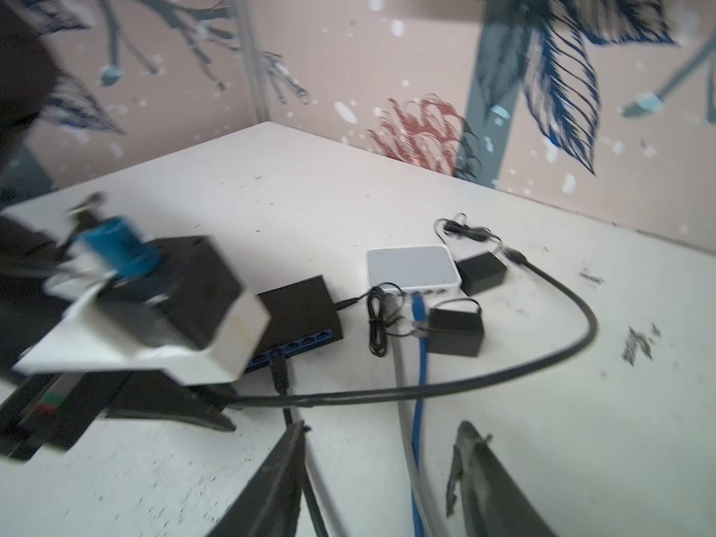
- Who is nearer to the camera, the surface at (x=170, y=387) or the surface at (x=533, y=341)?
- The surface at (x=170, y=387)
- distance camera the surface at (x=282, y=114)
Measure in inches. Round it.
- 32 in
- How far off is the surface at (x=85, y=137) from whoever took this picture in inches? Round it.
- 24 in
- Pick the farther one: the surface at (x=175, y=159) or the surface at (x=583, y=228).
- The surface at (x=175, y=159)
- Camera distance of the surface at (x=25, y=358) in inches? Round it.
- 5 in
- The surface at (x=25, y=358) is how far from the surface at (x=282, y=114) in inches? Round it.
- 32 in
